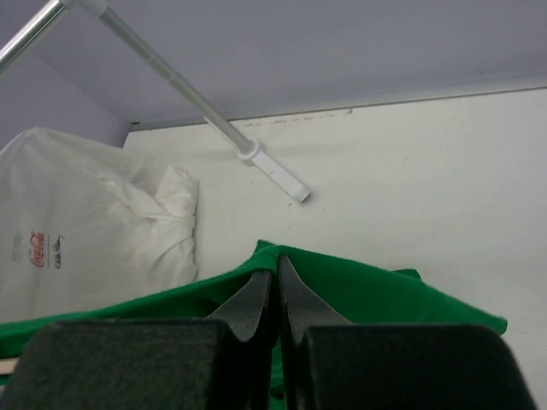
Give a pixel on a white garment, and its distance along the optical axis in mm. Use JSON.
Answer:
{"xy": [94, 222], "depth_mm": 658}

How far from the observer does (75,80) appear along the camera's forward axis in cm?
85.6

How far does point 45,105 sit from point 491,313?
1012 mm

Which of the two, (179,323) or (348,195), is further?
(348,195)

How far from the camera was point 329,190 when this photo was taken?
2.012ft

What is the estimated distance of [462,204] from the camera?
1.658 feet

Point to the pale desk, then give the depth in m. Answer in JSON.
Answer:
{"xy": [427, 172], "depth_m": 0.547}

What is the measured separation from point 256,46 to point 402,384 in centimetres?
67.1

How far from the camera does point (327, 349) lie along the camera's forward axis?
0.032 m

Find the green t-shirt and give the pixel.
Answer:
(385,295)

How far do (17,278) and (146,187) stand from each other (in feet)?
1.082

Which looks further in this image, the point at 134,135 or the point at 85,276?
the point at 134,135

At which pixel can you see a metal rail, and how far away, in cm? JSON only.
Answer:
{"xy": [171, 77], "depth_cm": 51.0}

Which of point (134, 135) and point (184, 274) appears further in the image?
point (134, 135)

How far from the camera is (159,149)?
0.875m

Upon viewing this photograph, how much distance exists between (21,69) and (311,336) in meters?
1.002

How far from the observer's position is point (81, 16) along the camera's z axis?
638 mm

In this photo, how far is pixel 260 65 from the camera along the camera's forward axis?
2.172 ft

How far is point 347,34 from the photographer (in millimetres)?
552

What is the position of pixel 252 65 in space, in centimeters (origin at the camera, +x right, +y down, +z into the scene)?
(-5.5, -28.9, 66.7)

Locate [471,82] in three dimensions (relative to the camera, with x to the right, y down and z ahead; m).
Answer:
(0.331, -0.221, 0.575)
